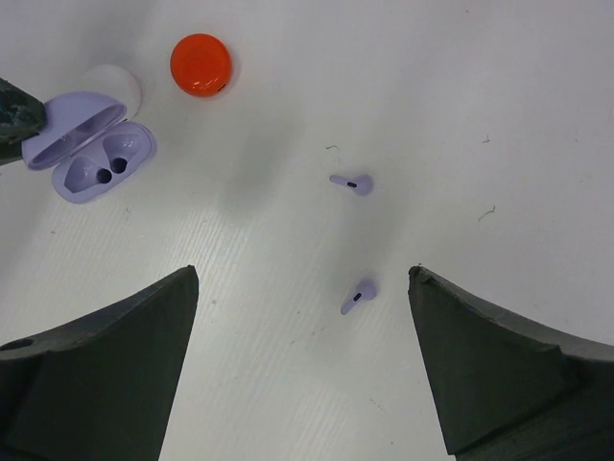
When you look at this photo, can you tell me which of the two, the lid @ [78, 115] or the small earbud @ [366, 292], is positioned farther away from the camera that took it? The small earbud
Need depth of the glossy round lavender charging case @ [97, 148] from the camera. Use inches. 6.4 in
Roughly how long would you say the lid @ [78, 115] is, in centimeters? 4.0 cm
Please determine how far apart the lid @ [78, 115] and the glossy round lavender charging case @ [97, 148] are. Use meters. 0.018 m
